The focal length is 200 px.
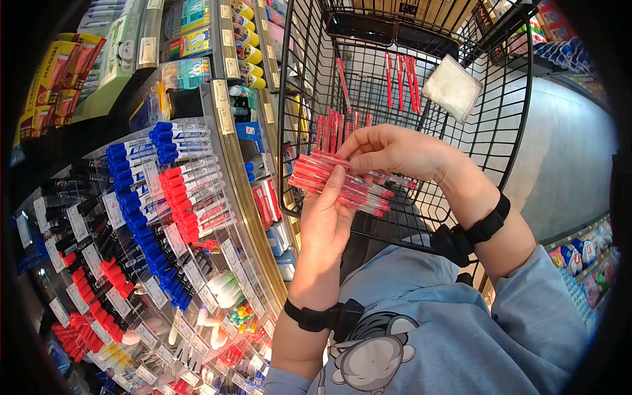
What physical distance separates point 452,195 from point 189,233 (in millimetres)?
444

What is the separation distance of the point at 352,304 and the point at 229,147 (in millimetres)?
411

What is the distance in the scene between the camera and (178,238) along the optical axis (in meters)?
0.330

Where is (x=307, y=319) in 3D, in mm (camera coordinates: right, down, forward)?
(-14, 164, 246)

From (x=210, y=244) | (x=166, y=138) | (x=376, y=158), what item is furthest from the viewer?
(x=210, y=244)

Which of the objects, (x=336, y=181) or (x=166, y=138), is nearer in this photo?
(x=336, y=181)

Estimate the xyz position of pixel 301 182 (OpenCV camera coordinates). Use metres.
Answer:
(-0.022, -0.025, 0.278)

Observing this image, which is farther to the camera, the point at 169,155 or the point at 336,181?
the point at 169,155

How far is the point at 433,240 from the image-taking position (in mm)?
229

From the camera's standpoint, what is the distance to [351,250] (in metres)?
0.746

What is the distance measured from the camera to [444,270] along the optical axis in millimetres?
322

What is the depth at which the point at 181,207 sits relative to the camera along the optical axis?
1.021 feet

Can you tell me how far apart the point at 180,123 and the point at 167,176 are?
10.9cm

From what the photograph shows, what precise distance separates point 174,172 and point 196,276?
22.2cm

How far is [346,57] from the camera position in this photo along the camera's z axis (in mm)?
844

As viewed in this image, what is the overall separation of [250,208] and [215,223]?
0.106 meters

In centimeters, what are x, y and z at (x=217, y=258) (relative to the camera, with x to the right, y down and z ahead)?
(-24.0, 13.9, 43.1)

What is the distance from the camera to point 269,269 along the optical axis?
52.6 cm

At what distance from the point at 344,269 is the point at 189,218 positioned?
58.6 centimetres

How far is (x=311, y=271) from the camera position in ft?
0.816

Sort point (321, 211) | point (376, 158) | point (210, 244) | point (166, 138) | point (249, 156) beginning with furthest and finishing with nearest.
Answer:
point (249, 156) > point (210, 244) > point (166, 138) > point (321, 211) > point (376, 158)

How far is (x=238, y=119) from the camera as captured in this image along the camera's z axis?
0.584 meters

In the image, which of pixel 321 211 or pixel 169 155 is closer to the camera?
pixel 321 211
